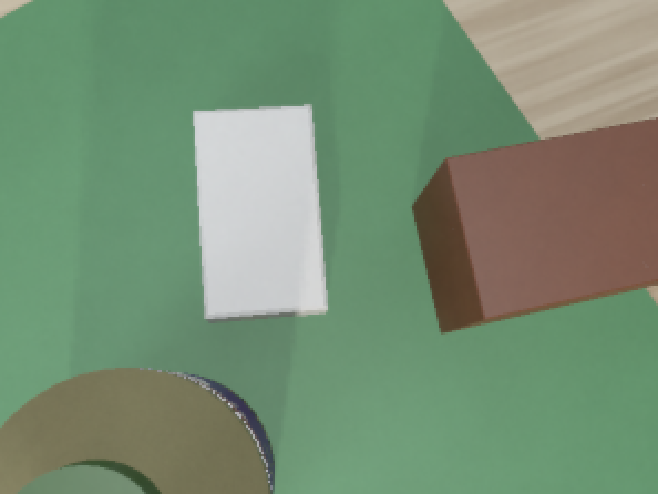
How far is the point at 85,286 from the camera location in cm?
30.3

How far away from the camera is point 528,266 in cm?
24.1

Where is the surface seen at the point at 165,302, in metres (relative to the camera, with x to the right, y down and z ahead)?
(-0.054, 0.018, 0.303)

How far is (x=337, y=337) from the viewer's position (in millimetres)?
304

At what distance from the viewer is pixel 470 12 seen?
0.325 meters

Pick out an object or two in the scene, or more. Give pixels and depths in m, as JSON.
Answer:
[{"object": "block", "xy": [641, 204], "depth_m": 0.245}]

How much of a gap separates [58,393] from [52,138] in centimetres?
13.1

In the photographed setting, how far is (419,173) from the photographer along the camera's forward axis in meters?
0.314

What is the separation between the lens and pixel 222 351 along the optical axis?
30.2 cm

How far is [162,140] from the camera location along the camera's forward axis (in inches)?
12.26

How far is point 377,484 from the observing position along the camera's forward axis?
0.298 metres

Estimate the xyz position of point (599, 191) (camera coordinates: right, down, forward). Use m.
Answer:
(0.075, -0.015, 0.245)
